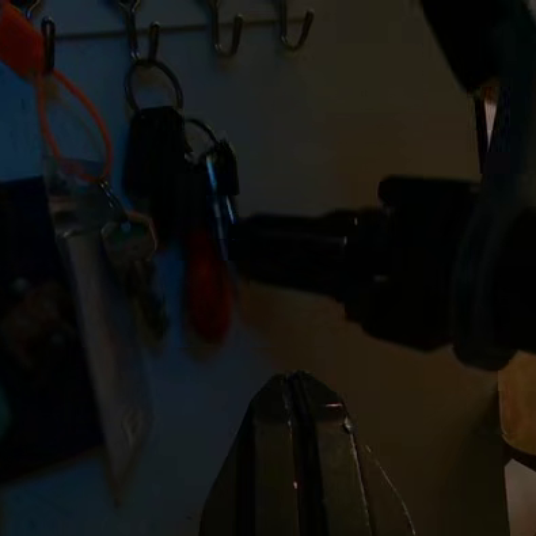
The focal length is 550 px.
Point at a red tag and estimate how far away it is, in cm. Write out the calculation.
Position in the image: (15, 41)
Endpoints: (1, 60), (34, 27)
Apparent span = √((34 − 1)² + (60 − 27)²) = 47 px
Actual span ≈ 1.6 cm
Depth = focal length × actual span / apparent span = 550 × 1.6 / 47 = 18.7 cm
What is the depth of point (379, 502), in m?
0.077
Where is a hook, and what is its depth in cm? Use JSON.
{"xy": [291, 46], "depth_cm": 25.2}
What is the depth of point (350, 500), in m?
0.076
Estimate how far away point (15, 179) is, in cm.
18.2
